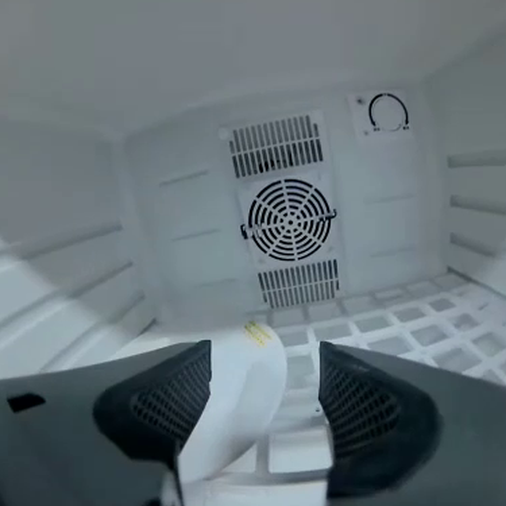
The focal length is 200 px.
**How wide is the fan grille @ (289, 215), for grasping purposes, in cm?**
My estimate is 8.1 centimetres.

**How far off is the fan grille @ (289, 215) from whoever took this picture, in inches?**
Approximately 7.7 inches.

